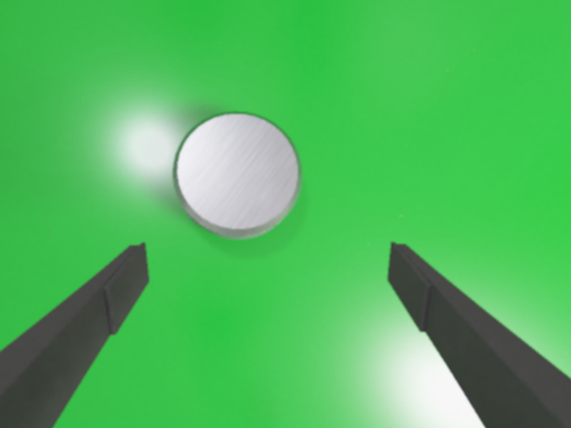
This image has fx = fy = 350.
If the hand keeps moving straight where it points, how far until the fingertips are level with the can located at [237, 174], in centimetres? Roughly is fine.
roughly 13 centimetres

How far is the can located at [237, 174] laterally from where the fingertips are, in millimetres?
20 millimetres left

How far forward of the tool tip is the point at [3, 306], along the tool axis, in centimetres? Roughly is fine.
roughly 11 centimetres

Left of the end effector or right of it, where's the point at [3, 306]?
left

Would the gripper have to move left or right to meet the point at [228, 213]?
left

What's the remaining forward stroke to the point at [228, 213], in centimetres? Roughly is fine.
roughly 12 centimetres

